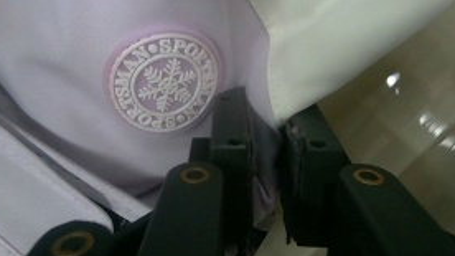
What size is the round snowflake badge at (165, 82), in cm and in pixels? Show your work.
Physical size ≈ 2.6 cm
Edge pixels: (107, 82), (218, 82)
Size in pixels = 218 - 107 = 111 px
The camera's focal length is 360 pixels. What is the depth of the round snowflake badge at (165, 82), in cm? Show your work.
Depth = focal length · physical size / size in pixels = 360 · 2.6 / 111 = 8.4 cm
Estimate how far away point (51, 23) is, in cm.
7.9
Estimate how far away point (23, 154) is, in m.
0.077
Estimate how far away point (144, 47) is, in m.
0.082
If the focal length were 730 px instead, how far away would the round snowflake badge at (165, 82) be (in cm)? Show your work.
Depth = focal length · physical size / size in pixels = 730 · 2.6 / 111 = 17.1 cm
